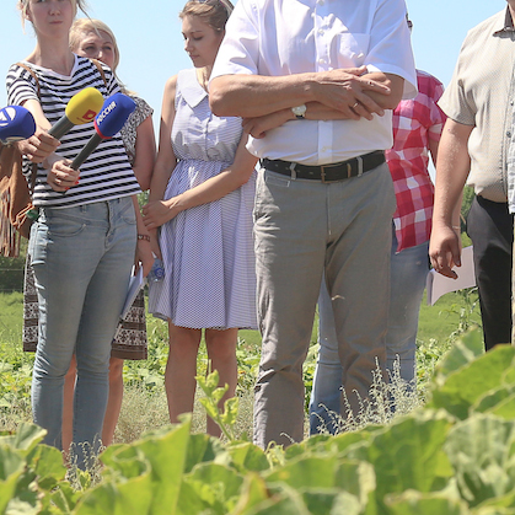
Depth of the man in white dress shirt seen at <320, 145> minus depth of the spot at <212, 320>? -0.74m
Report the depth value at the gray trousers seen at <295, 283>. 4.89m
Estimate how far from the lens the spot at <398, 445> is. 2.06m
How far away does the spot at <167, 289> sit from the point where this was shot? 5.62m
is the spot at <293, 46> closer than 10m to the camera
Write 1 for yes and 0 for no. 1
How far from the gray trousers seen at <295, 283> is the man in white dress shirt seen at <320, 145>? 0.41m
